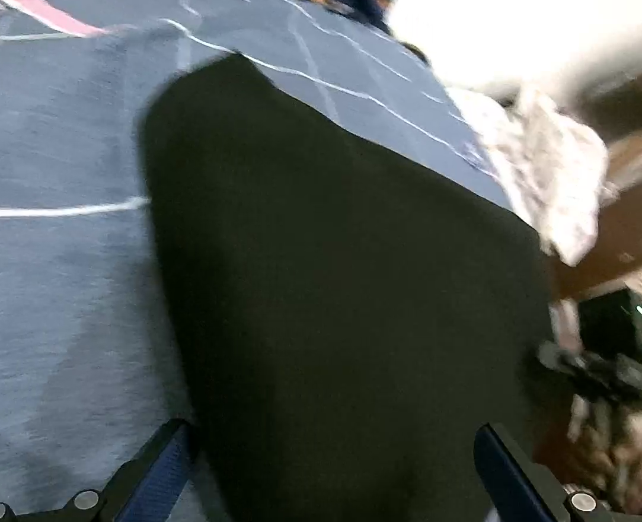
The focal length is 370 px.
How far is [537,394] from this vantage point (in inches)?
8.60

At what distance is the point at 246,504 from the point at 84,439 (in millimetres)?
58

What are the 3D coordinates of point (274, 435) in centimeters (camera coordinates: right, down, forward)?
(-1.6, 5.8, 11.2)

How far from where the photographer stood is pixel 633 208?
2484 millimetres

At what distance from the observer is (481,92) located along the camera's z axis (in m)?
1.00

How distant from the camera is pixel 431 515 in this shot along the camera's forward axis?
0.13 m

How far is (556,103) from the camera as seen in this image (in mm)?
1132

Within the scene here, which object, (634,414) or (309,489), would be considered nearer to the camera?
(309,489)

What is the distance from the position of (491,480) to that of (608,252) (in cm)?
395.2

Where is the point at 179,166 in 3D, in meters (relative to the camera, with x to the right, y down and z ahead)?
(-0.056, -0.039, 0.134)

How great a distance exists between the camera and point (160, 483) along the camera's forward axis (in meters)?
0.07

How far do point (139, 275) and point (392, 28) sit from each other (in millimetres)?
776

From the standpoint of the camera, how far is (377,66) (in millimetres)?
419

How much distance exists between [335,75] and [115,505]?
345 mm

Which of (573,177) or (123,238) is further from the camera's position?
(573,177)

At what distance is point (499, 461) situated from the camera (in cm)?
8.2

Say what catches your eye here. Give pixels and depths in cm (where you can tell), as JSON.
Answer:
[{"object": "white patterned pillow", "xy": [552, 169], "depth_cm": 90.8}, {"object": "blue-grey bedspread", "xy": [7, 276]}, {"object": "dark pants", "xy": [333, 335]}]

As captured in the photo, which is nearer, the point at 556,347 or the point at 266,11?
the point at 556,347
